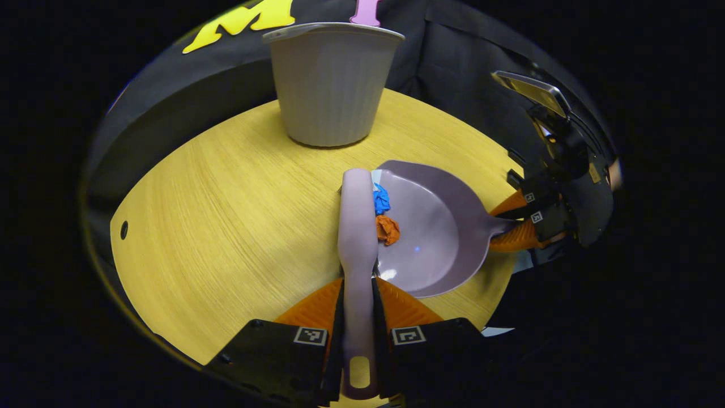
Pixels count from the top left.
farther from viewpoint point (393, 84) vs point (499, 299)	point (393, 84)
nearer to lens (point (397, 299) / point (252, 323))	point (252, 323)
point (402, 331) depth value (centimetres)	6.6
